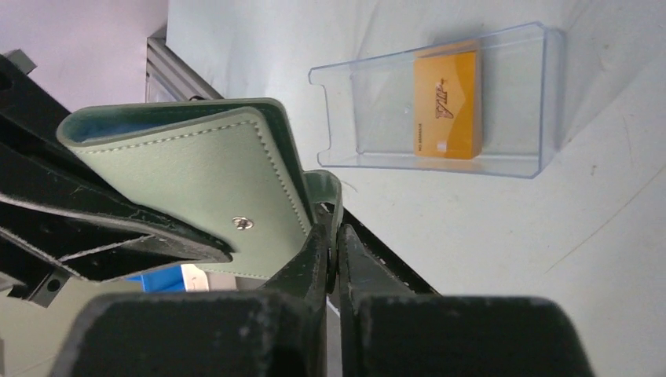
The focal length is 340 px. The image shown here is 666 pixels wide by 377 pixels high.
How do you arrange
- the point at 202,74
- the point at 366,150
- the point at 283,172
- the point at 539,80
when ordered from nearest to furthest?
the point at 283,172 < the point at 539,80 < the point at 366,150 < the point at 202,74

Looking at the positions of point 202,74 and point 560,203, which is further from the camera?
point 202,74

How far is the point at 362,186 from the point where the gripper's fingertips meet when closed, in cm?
24.4

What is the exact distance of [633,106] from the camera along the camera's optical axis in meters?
0.22

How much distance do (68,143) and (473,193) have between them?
29.1 cm

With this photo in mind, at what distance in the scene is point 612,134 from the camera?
231mm

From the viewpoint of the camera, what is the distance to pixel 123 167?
0.389ft

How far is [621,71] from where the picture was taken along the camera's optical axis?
22.1 cm

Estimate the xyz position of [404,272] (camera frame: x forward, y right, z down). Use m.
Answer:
(0.382, 0.077, 0.094)

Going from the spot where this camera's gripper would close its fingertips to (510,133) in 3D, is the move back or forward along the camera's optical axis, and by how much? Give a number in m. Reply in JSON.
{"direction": "forward", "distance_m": 0.125}

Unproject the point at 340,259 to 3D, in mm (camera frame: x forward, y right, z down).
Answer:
(101, 1, 21)

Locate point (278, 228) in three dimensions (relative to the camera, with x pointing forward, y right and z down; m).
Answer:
(0.144, -0.024, 0.017)

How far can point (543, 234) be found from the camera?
276 millimetres

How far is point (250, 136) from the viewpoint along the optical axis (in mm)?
105

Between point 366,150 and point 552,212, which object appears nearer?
point 552,212

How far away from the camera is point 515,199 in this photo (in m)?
0.28

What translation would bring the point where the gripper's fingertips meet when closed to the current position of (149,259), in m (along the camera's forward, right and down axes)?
(0.020, -0.094, 0.018)

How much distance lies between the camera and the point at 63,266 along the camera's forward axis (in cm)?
16.2

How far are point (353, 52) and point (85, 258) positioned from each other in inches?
11.66

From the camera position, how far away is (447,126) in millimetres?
289

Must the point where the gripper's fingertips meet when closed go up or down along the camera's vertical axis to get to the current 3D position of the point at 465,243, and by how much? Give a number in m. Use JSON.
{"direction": "down", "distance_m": 0.034}

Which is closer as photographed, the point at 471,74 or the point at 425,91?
the point at 471,74

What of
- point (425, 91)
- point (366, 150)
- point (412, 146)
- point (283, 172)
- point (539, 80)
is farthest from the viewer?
point (366, 150)

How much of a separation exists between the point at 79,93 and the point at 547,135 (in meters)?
0.76

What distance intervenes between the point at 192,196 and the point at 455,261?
0.28m

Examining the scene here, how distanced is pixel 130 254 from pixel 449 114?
251 millimetres

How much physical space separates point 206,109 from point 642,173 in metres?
0.28
